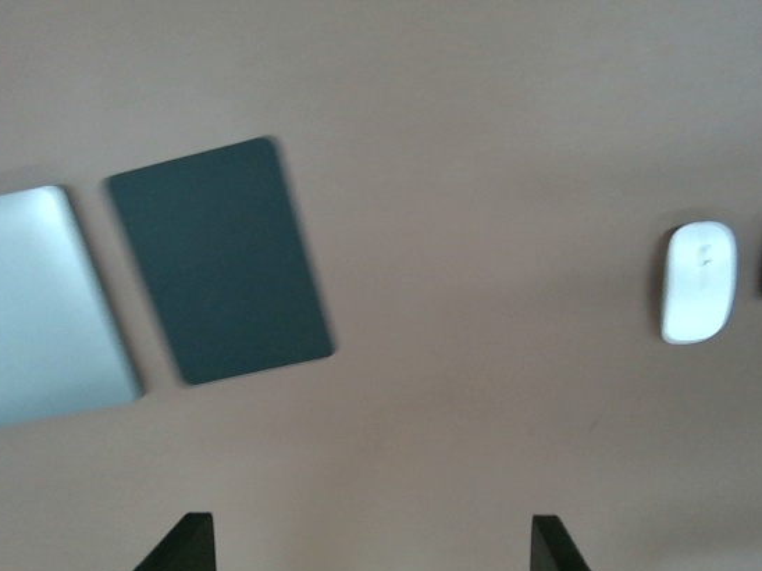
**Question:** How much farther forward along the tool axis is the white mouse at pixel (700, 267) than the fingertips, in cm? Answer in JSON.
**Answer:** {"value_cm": 32.3}

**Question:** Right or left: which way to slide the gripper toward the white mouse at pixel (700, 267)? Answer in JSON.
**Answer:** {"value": "right"}

